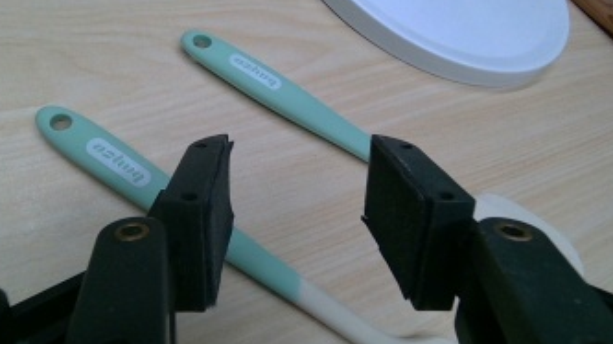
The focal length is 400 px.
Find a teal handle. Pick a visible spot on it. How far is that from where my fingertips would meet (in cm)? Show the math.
Where the fingertips would meet: at (309, 176), depth ≈ 11.2 cm
Teal handle: at (223, 59), depth ≈ 16.8 cm
Ahead = object depth - fingertip depth = 16.8 - 11.2 = 5.6 cm
Right of the fingertips ≈ -3.1 cm
Down from the fingertips ≈ -4.8 cm
Distance = √(ahead² + right² + down²) = √(5.6² + (-3.1)² + (-4.8)²) = 8.0 cm
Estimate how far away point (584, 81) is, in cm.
26.2
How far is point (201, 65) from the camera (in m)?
0.172
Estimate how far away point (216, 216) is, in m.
0.087
